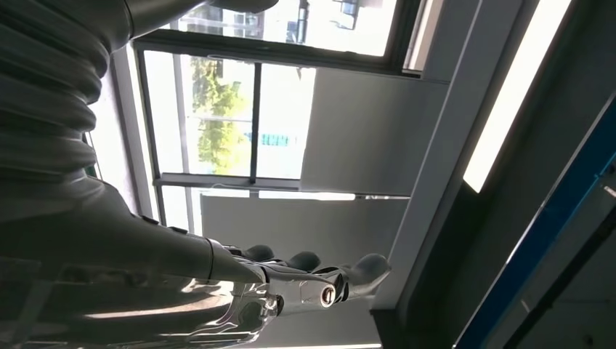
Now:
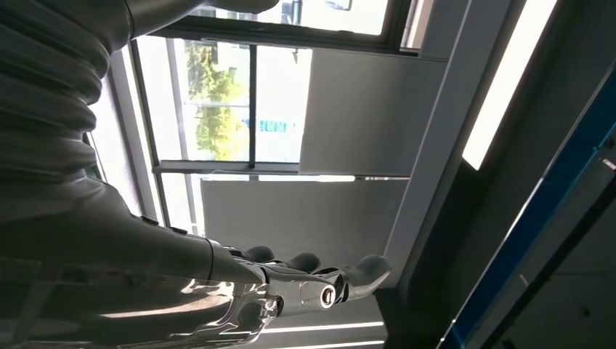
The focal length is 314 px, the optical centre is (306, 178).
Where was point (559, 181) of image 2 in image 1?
[561, 207]
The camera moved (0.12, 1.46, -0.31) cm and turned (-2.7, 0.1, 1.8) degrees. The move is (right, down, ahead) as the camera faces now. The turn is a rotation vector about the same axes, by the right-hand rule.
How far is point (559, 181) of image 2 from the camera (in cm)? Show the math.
In image 1: (561, 207)
Lens distortion: small
With the camera's turn undone = (561, 207) rotated by (2.7, -0.1, -1.8) degrees = (560, 184)
Shift in y = 184 - 181 = 3 px, too small to triangulate
Depth by eye ~ 137.5 cm
